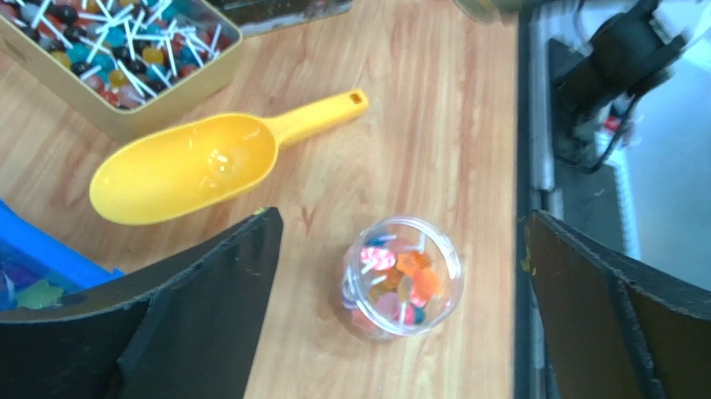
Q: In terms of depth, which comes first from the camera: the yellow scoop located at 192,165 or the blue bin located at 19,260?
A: The blue bin, it seems.
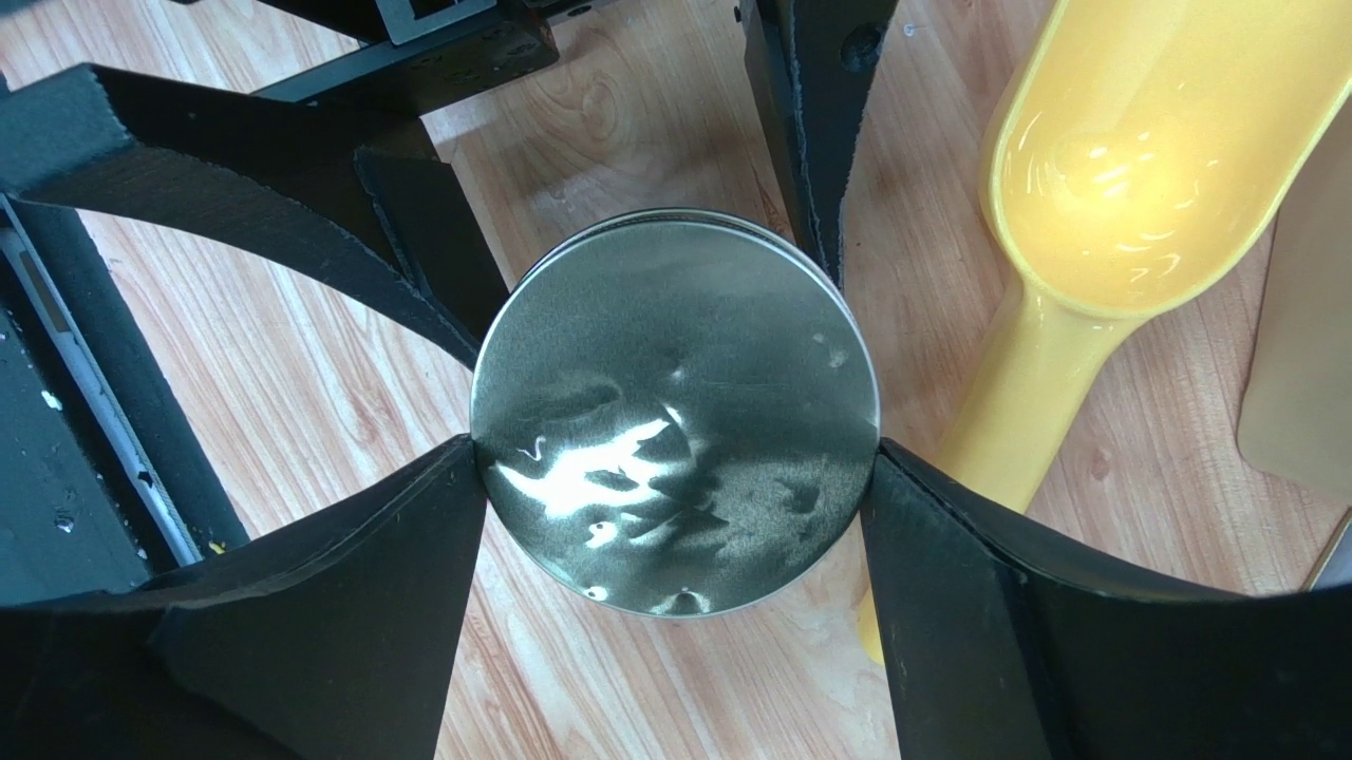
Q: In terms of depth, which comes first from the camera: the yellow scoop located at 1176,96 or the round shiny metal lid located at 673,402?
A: The round shiny metal lid, it seems.
